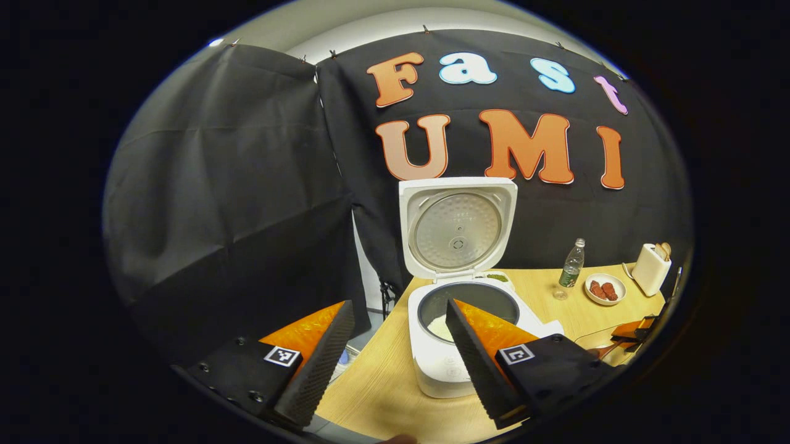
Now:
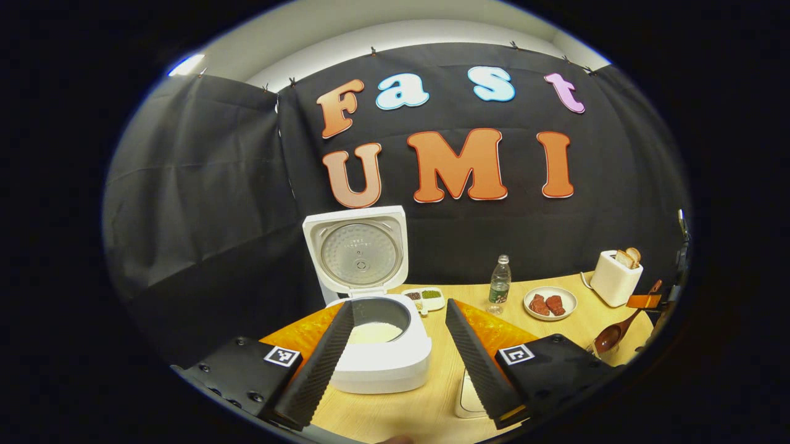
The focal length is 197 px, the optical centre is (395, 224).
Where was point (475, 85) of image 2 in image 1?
[539, 74]
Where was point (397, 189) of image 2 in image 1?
[466, 165]
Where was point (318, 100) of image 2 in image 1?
[369, 69]
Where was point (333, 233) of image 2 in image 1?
[436, 204]
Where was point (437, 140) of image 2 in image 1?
[510, 119]
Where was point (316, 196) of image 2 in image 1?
[365, 169]
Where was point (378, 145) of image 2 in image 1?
[446, 117]
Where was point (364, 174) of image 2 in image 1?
[428, 146]
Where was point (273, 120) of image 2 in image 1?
[314, 89]
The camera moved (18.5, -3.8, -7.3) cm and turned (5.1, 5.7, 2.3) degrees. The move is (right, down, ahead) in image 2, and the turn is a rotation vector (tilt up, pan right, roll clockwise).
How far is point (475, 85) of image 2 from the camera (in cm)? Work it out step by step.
Match in image 1: (539, 74)
Lens distortion: too large to triangulate
Depth ≈ 55.2 cm
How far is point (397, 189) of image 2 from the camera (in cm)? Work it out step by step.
Match in image 1: (466, 165)
Lens distortion: too large to triangulate
Depth ≈ 81.3 cm
